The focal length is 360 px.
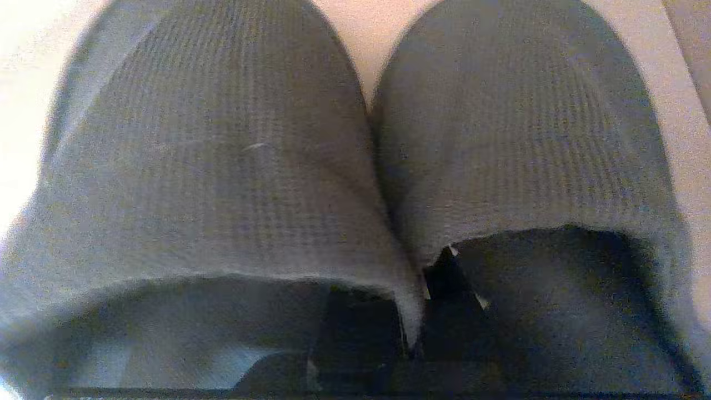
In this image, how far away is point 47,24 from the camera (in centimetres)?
18.0
